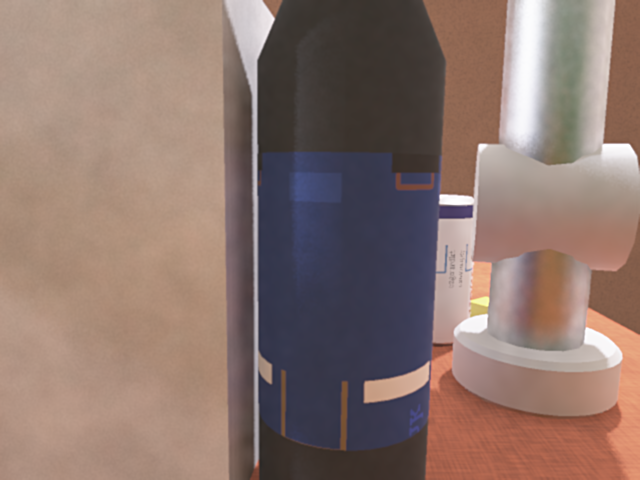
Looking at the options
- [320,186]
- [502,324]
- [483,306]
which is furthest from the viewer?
[483,306]

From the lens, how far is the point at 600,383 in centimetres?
28.4

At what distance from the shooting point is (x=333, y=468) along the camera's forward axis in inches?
7.24

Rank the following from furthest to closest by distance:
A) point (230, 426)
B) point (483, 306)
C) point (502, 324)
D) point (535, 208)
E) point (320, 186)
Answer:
1. point (483, 306)
2. point (502, 324)
3. point (535, 208)
4. point (230, 426)
5. point (320, 186)

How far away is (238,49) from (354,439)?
0.155 meters

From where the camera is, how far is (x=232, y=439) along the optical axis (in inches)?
7.70

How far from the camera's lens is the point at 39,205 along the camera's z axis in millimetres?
184

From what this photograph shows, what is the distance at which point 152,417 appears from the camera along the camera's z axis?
0.630 ft

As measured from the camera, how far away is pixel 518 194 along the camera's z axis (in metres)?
0.285

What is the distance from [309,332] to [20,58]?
14.5 cm

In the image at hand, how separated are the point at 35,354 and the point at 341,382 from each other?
0.122m

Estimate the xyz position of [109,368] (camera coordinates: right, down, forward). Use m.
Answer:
(-0.083, 0.050, 0.191)

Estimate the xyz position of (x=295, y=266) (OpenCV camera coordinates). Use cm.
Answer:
(-0.9, 1.0, 17.8)

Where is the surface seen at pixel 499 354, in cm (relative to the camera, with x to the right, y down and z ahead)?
(10.9, 7.0, 29.6)

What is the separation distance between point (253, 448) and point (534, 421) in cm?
16.5

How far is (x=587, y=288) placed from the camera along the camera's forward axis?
0.305 meters

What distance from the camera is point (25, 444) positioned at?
0.200 m

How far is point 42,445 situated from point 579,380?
0.275 metres

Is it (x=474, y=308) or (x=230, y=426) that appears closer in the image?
(x=230, y=426)

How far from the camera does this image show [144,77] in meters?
0.173

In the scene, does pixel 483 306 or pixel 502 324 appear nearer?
pixel 502 324

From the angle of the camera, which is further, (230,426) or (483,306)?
(483,306)

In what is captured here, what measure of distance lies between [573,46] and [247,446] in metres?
0.276
